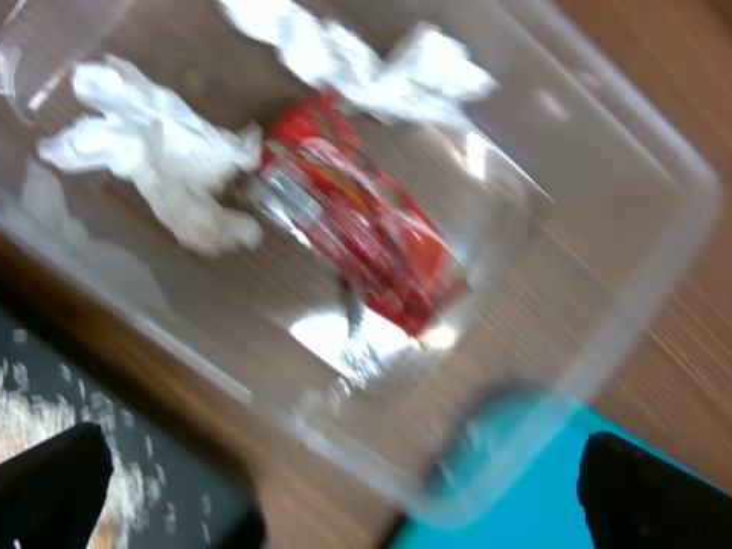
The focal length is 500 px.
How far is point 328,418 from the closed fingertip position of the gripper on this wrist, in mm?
203

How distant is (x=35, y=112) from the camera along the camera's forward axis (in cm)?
24.7

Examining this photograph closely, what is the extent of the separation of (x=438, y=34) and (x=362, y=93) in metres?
0.04

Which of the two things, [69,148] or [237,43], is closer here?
[69,148]

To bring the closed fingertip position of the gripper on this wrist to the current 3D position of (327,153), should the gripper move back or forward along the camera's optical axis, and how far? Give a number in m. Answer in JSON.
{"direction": "forward", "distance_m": 0.127}

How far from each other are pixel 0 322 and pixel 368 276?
196mm

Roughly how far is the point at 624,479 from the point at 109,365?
259 millimetres

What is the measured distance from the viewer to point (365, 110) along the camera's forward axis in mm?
258

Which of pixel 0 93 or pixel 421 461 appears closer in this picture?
pixel 0 93

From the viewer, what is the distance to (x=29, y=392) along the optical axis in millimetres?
257

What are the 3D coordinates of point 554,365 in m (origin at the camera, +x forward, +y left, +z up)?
(0.312, -0.117, -0.057)

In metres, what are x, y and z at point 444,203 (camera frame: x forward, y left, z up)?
(0.289, -0.045, 0.041)

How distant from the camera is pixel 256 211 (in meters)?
0.27

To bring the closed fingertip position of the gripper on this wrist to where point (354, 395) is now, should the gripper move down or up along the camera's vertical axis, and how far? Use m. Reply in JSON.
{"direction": "down", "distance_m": 0.038}

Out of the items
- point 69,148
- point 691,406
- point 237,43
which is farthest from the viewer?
point 691,406

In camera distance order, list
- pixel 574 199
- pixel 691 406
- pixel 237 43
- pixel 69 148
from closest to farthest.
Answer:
pixel 69 148 → pixel 237 43 → pixel 574 199 → pixel 691 406

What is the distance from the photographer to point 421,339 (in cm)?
29.5

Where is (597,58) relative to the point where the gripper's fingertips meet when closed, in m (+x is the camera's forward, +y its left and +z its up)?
(0.096, -0.093, 0.116)

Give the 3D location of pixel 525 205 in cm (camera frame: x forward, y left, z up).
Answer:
(29.8, -9.4, 4.1)

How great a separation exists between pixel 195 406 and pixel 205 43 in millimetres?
198

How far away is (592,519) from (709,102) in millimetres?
318

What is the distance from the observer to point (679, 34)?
0.30m

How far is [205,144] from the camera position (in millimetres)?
224

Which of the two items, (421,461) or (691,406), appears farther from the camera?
(691,406)

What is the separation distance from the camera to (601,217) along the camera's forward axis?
1.014 feet

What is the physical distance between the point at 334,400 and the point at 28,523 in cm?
22.5

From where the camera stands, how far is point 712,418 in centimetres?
33.7
